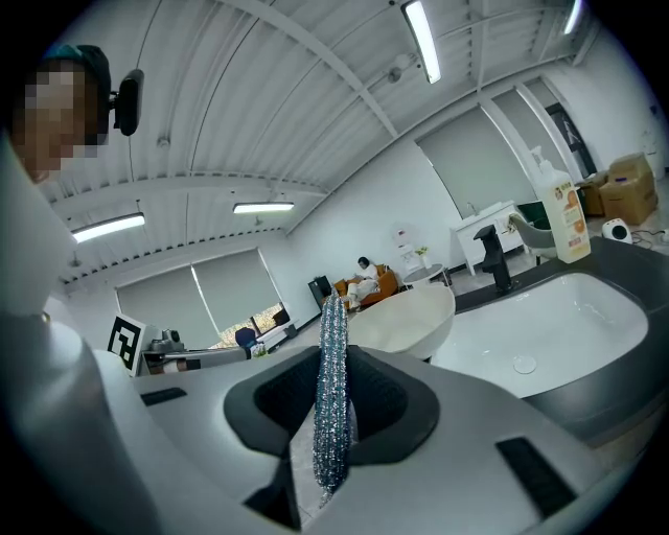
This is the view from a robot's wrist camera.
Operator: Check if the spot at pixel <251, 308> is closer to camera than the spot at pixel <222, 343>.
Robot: No.
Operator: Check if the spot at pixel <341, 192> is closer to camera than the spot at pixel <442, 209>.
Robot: No.
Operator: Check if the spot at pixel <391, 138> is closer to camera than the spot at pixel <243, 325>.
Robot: Yes.
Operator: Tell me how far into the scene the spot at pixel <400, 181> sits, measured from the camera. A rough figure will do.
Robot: About 256 centimeters.
